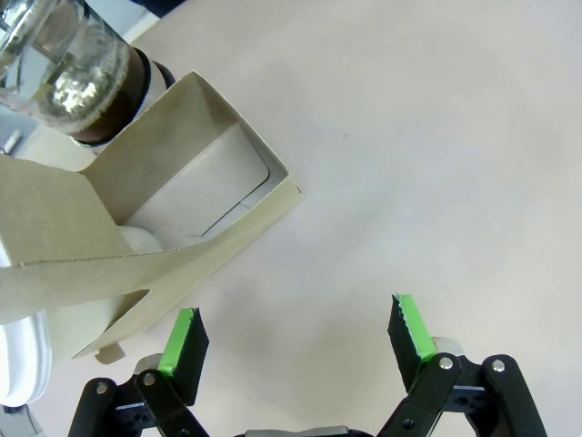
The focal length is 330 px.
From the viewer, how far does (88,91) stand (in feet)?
0.537

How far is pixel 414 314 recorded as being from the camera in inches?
4.57

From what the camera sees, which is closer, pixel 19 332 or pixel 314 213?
pixel 19 332

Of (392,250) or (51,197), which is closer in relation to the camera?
(51,197)

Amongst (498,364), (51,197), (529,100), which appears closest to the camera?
(498,364)

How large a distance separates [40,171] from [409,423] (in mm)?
183

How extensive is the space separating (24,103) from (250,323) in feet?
0.726

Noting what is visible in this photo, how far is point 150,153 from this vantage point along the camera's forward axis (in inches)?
8.36

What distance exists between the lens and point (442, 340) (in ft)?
0.330

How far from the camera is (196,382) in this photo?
4.35 inches

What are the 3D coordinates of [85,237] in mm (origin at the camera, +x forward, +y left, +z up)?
(133, 95, -6)

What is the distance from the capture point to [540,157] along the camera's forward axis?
224 mm

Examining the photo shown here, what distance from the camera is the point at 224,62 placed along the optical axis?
26.4 cm

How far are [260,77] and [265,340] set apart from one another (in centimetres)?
21.3

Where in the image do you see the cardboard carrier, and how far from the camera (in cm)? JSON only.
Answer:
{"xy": [195, 195], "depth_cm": 25.8}

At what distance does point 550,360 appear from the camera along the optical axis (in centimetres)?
20.9

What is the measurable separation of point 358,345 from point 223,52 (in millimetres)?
272

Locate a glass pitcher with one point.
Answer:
(68, 64)

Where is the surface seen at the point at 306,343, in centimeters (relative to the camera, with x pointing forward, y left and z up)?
(23.8, -1.2, -9.1)
